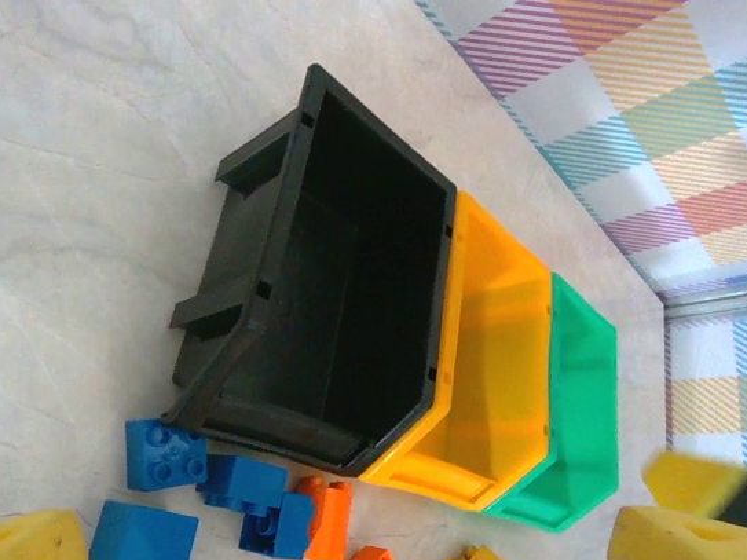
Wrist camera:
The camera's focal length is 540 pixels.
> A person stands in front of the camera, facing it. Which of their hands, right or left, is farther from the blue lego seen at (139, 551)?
Left.
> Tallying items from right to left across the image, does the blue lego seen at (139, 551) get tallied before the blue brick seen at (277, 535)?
No.
